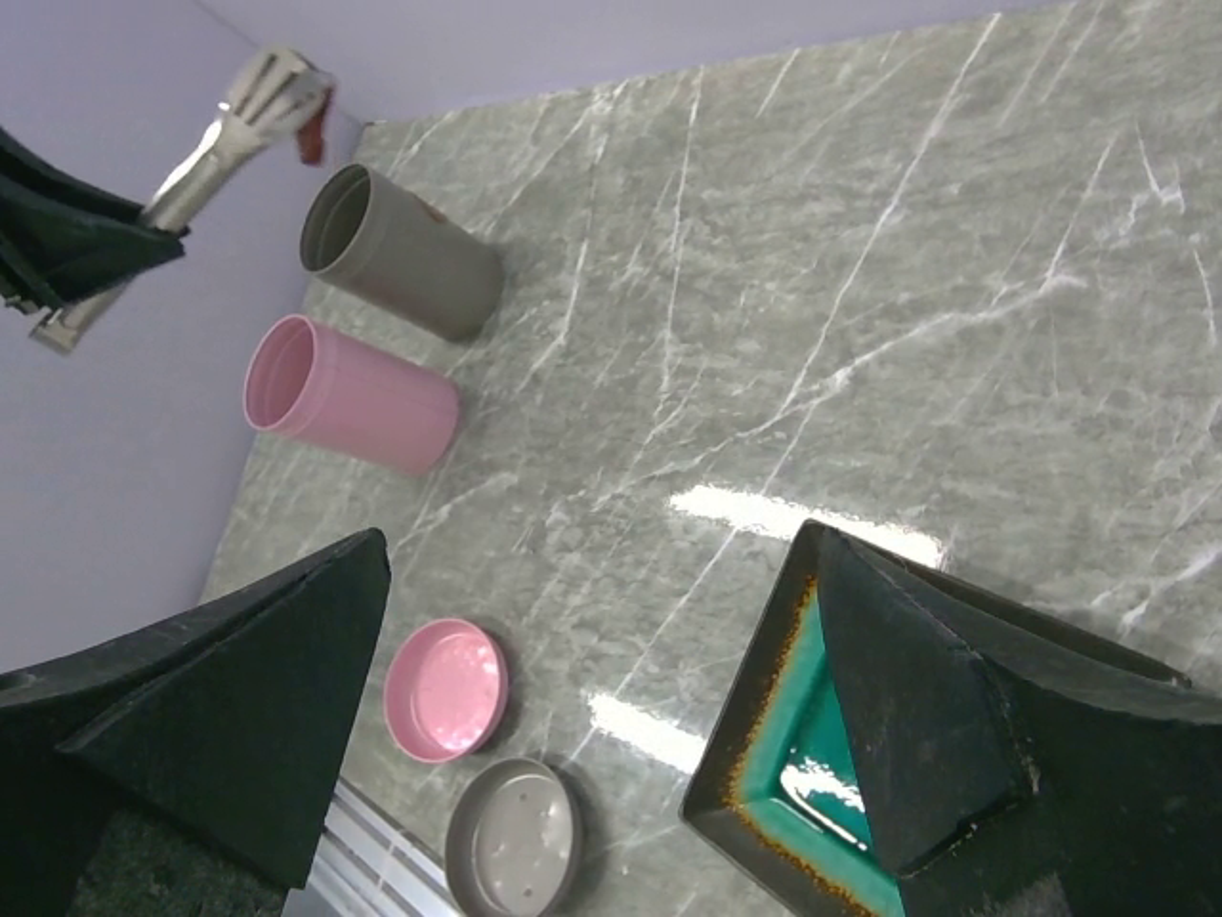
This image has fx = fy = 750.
- longest dimension the pink container @ (325,390)
Reply in plain English.
- around 18.3 centimeters
- What gripper opening do I need for the pink container @ (325,390)? Reply in plain English.
- Close to 9.3 centimeters.
- Ignore everything else; how wide is the grey container @ (384,247)? Reply in plain English.
- Probably around 10.1 centimeters.
- I'm curious how long the grey container @ (384,247) is. Reply in plain English.
- It's 18.6 centimeters long.
- So how far away from us is the grey container @ (384,247) in this picture? Reply in plain English.
- Its depth is about 63.5 centimeters.
